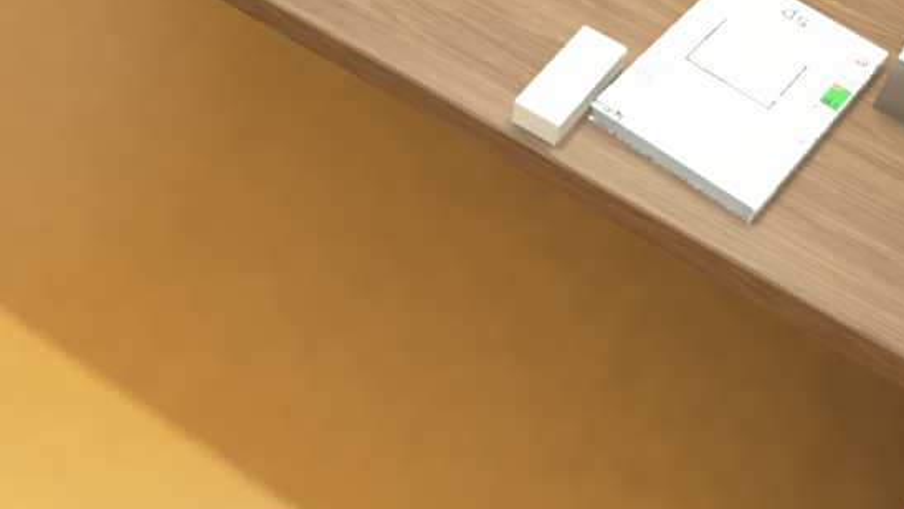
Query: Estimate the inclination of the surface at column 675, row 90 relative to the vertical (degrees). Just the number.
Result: 90
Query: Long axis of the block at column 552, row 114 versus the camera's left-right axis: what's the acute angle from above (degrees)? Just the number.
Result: 55
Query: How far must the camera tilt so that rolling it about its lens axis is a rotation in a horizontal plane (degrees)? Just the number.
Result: 35
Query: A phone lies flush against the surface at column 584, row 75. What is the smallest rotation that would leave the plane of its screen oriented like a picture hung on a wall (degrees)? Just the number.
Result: 90
